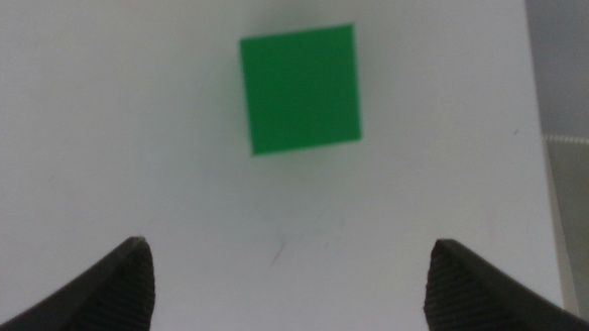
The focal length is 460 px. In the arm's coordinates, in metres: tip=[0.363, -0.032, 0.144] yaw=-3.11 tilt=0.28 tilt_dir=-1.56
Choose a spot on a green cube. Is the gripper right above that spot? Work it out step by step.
Green cube: pixel (299, 88)
Spot straight below the gripper: (277, 187)
Offset right in the image ≈ 0.008 m
Offset up in the image ≈ 0.052 m
Image right, in the arm's axes = (cos(yaw), sin(yaw)) = (cos(-3.11), sin(-3.11)) = (-1.000, -0.032)
Image up, in the arm's axes = (-sin(yaw), cos(yaw)) = (0.032, -1.000)
Move = offset right × image right + offset up × image up = 0.008 × (-1.000, -0.032) + 0.052 × (0.032, -1.000) = (-0.006, -0.052) m
Goal = tip + move = (0.363, -0.032) + (-0.006, -0.052) = (0.357, -0.084) m
Distance to move = √((-0.006)² + (-0.052)²) = 0.052 m
Lined up (within 0.02 m)? 0.052 ≥ 0.02, so no
